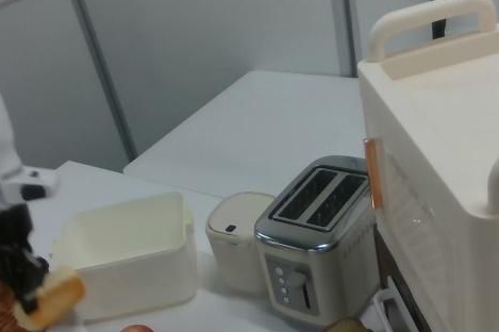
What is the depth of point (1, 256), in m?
0.947
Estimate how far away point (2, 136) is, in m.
0.868
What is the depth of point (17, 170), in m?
0.897
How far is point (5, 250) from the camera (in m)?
0.938
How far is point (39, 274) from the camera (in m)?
0.934
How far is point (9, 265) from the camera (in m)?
0.933
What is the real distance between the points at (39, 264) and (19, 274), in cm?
5.4
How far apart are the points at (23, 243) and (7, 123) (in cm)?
17.1
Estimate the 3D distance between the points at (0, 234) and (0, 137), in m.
0.138
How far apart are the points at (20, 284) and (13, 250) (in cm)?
5.8
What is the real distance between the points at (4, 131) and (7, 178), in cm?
6.4
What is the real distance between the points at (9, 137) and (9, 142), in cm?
0.6
